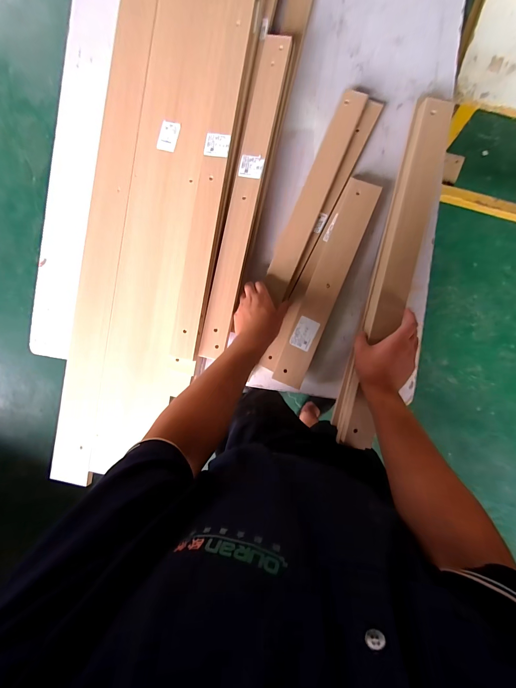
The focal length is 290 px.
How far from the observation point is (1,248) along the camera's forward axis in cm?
144.5

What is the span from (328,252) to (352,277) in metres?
0.074

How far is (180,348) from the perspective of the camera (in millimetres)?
537

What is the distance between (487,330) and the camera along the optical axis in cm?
113.1

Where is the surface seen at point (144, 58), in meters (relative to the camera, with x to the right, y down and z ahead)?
(-0.243, -0.611, 0.616)

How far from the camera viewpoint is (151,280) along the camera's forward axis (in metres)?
0.614

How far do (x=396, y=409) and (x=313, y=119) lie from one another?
586 millimetres

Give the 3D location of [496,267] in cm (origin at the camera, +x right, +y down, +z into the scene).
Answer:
(93.4, -30.1, 112.7)

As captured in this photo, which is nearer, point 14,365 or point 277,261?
point 277,261

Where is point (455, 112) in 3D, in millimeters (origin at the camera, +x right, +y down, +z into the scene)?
(490, -574, 712)

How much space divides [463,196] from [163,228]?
1001 millimetres

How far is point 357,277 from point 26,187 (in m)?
1.735

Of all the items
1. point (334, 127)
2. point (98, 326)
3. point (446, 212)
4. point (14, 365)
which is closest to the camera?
point (334, 127)

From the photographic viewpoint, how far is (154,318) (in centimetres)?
61.2

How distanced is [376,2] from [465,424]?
1.294 meters

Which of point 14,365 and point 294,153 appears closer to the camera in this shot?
point 294,153

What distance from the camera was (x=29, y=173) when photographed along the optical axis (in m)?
1.437

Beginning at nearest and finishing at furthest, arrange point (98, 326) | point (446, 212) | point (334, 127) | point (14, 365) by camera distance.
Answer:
point (334, 127) < point (98, 326) < point (446, 212) < point (14, 365)

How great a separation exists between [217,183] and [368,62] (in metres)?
0.404

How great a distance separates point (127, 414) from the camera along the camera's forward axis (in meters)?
0.615

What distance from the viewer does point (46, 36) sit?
136.0 centimetres

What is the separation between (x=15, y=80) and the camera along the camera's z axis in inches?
54.57
